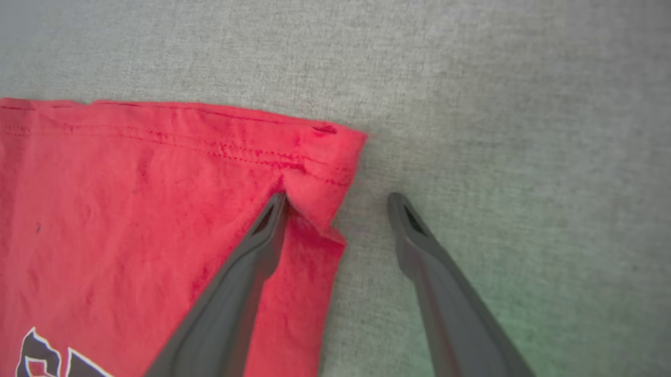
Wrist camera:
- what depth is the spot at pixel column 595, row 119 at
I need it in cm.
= 8.3
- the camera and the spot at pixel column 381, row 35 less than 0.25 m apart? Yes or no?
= Yes.
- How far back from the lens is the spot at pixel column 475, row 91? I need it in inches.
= 3.7
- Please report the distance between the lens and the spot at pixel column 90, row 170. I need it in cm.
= 14.5
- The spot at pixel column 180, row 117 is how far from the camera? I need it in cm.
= 12.8
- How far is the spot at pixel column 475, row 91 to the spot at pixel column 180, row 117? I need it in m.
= 0.134
